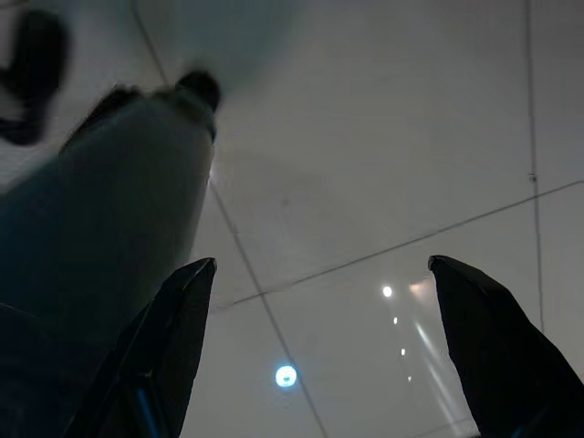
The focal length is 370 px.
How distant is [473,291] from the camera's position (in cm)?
8.9

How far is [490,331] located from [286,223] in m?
0.633

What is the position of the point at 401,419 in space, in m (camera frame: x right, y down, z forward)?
(0.277, 0.519, 0.925)

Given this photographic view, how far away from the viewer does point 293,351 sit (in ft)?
2.715

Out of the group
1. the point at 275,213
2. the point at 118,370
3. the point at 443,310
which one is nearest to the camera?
the point at 118,370

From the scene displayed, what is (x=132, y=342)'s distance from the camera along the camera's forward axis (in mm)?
73

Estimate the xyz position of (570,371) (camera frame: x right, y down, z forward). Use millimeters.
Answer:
(52, 29, 68)

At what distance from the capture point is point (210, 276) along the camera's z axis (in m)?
0.113

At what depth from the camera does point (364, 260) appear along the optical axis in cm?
76.4

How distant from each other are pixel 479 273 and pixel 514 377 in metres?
0.029

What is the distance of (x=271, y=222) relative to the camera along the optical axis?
70.8cm

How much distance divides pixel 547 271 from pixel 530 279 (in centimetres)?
4.1

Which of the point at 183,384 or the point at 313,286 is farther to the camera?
the point at 313,286

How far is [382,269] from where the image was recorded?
0.777 meters

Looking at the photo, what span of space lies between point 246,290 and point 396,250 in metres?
0.320

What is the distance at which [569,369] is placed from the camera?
0.226 feet

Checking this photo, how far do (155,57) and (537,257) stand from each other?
0.857m

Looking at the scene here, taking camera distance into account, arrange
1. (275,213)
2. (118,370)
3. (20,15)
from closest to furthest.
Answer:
(118,370) < (20,15) < (275,213)

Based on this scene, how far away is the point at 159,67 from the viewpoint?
57.1cm

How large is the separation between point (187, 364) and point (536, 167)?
84.0 cm

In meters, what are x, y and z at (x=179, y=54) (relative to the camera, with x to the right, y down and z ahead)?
(-0.175, -0.246, 0.568)

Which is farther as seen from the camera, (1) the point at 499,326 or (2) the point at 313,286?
(2) the point at 313,286
